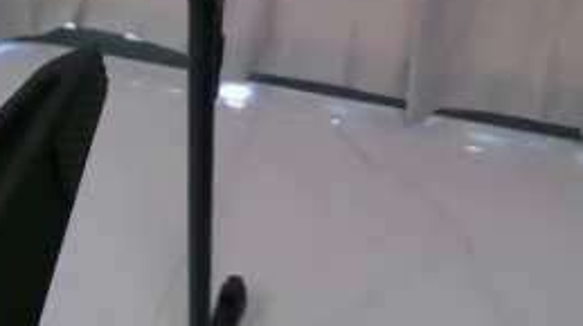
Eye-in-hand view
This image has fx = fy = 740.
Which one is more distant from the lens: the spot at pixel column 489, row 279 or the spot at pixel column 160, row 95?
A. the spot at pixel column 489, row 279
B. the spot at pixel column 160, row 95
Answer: B. the spot at pixel column 160, row 95
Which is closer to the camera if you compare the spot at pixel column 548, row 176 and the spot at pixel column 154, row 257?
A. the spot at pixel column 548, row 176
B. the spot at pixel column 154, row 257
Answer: B. the spot at pixel column 154, row 257
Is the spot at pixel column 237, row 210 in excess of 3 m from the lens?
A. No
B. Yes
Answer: A. No
